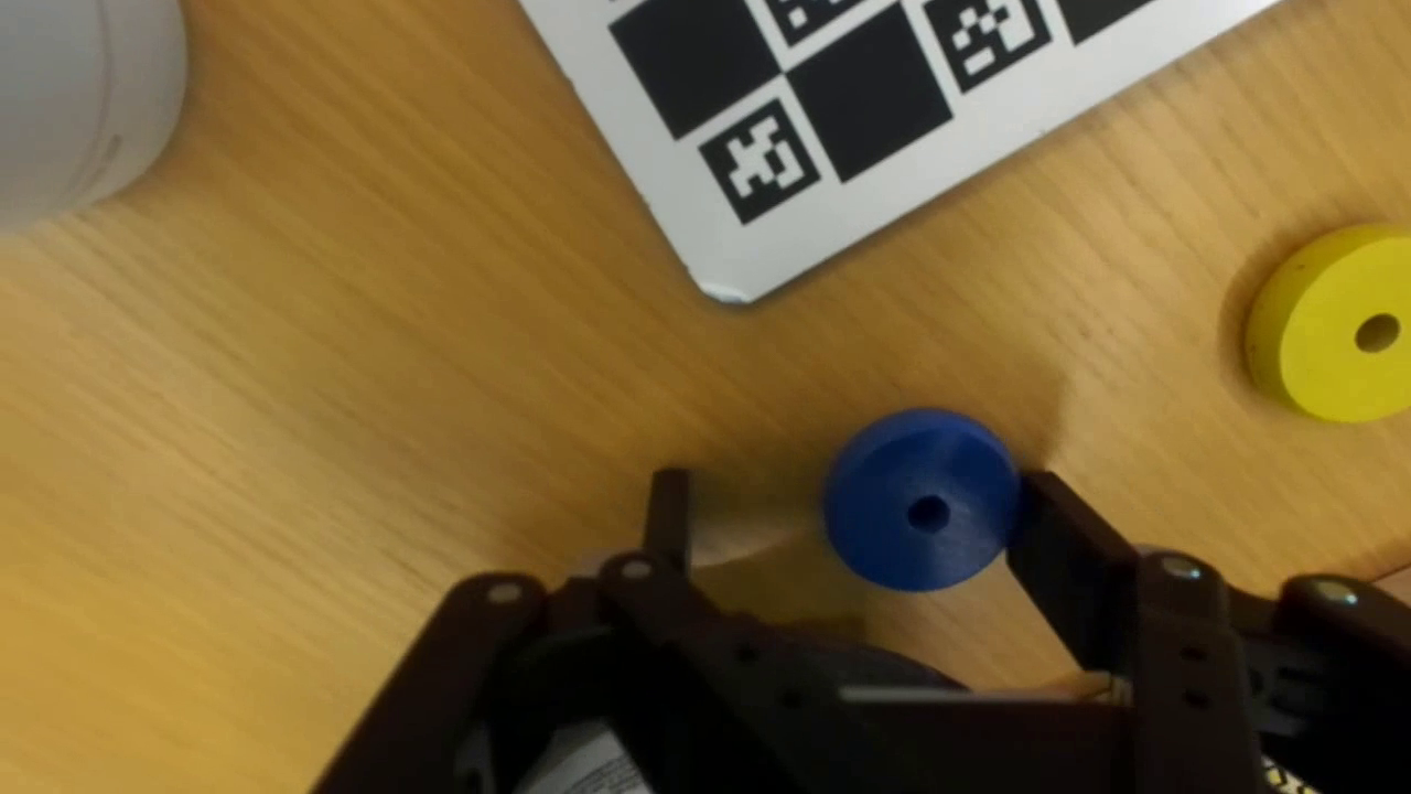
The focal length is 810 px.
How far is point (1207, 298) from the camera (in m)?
0.151
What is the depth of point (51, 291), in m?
0.148
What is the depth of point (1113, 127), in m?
0.139
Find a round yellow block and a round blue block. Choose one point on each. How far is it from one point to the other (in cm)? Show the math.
Round yellow block: at (1338, 331), depth ≈ 14.4 cm
Round blue block: at (925, 502), depth ≈ 16.2 cm
Gap in the image plane ≈ 7.6 cm
Depth gap = 16.2 − 14.4 = 1.8 cm
Distance = √(gap in the image plane² + depth gap²) = √(7.6² + 1.8²) = 7.8 cm
